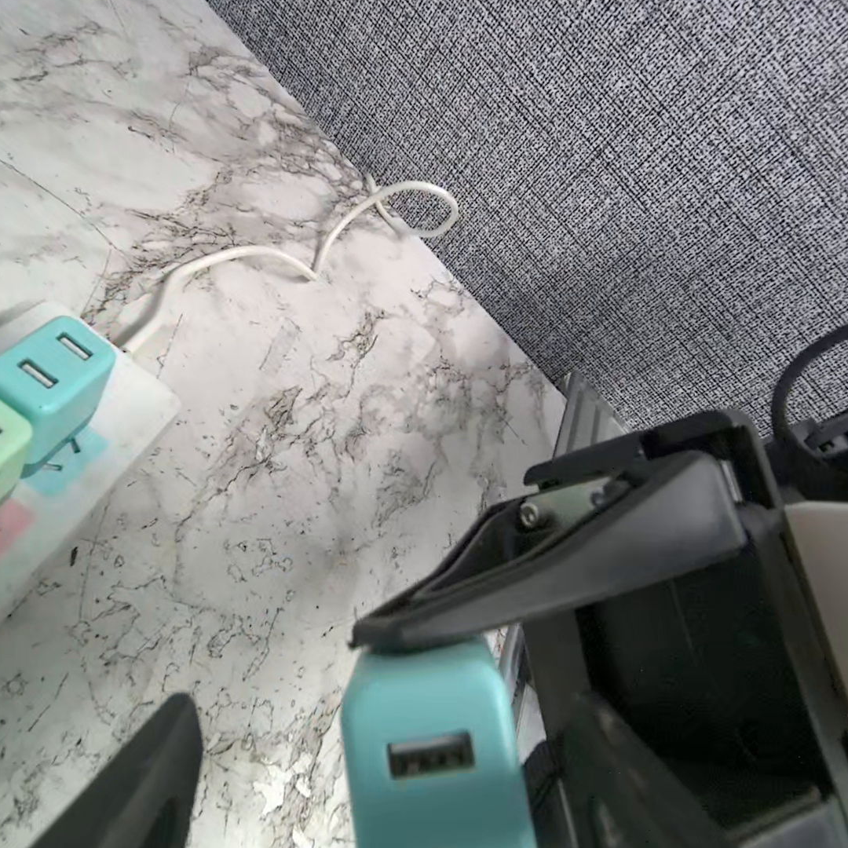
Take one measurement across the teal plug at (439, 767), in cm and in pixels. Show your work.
Actual span: about 2.6 cm
Edges: (348, 779), (518, 758)
Span in pixels = sqrt((518 - 348)^2 + (779 - 758)^2) = 171 px
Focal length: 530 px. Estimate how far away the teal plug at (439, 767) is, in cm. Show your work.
Depth = focal length * actual span / span in pixels = 530 * 2.6 / 171 = 8.1 cm
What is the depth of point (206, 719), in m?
0.225
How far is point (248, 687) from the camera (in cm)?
24.2
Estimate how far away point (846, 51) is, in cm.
43.4
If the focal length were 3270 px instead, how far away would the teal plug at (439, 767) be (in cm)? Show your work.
Depth = focal length * actual span / span in pixels = 3270 * 2.6 / 171 = 49.7 cm
